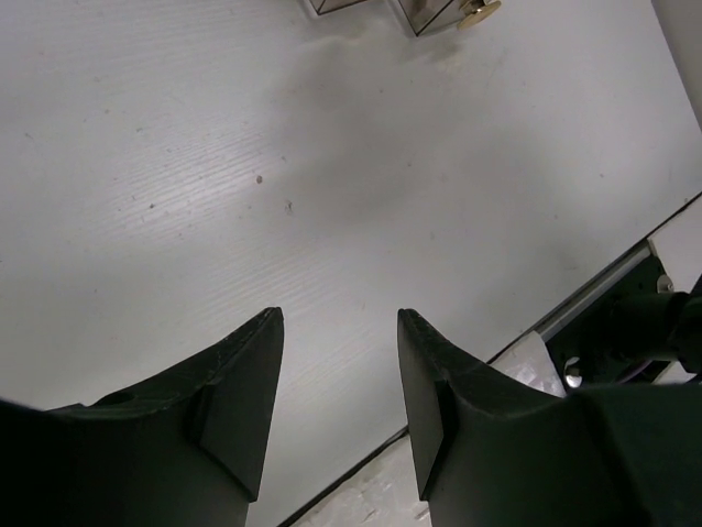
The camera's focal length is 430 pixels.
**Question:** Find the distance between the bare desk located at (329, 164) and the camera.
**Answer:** That's 320 mm.

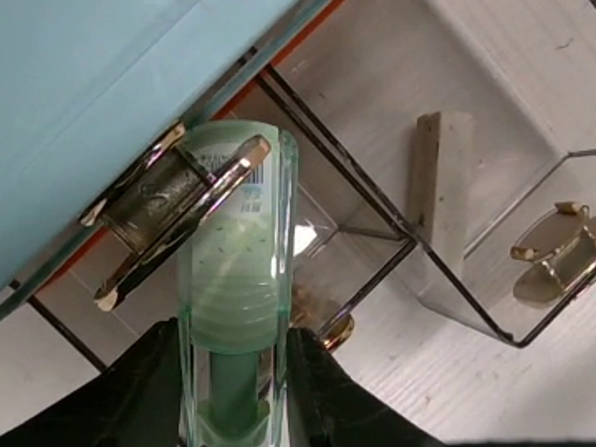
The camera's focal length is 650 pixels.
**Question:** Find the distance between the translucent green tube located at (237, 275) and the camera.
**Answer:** That's 128 mm.

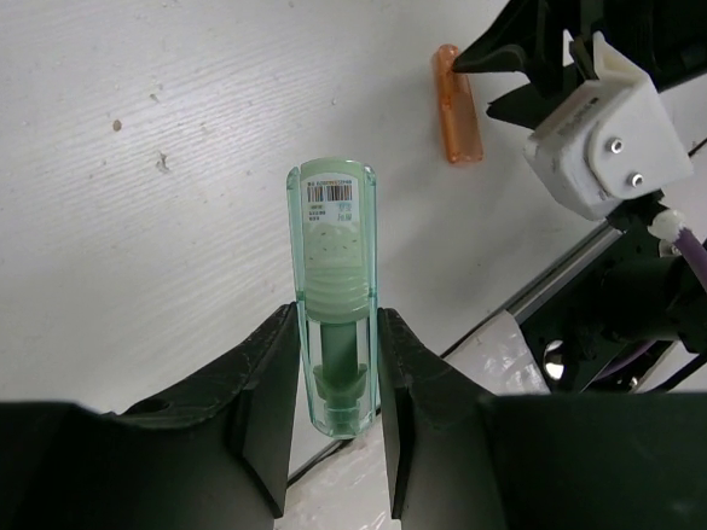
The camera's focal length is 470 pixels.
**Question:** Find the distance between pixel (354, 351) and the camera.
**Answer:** That's 144 mm.

